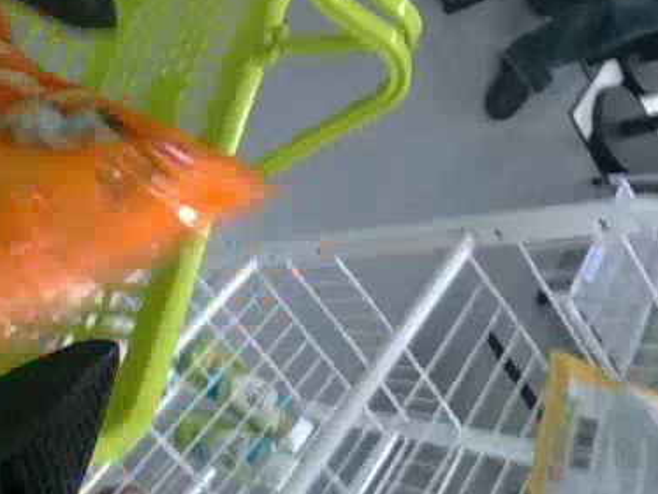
Of pixel <641, 450> and pixel <152, 354>, which is a longer way from the camera? Answer: In this photo, of pixel <641, 450> and pixel <152, 354>, the more distant one is pixel <641, 450>.
Of pixel <354, 152> and pixel <613, 391>, which is a longer way from the camera? Answer: In this photo, of pixel <354, 152> and pixel <613, 391>, the more distant one is pixel <354, 152>.
Of pixel <447, 123> and pixel <558, 104>, which is a longer way from the camera? Answer: In this photo, of pixel <447, 123> and pixel <558, 104>, the more distant one is pixel <558, 104>.
Report the depth value at pixel <486, 194>. In feet, please. Answer: Seen from the camera, pixel <486, 194> lies at a depth of 6.4 ft.
What's the spatial distance between pixel <558, 104> and pixel <486, 194>, in feet? Answer: Taking depth into account, pixel <558, 104> and pixel <486, 194> are 1.6 ft apart.
What's the length of the vector from pixel <613, 391> to pixel <354, 152>, in feet? Answer: The direct distance between pixel <613, 391> and pixel <354, 152> works out to 4.2 ft.
Estimate, in the real 3D scene, the distance from pixel <641, 450> to pixel <447, 123>. In feet, please. Answer: The real-world distance between pixel <641, 450> and pixel <447, 123> is approximately 5.0 ft.
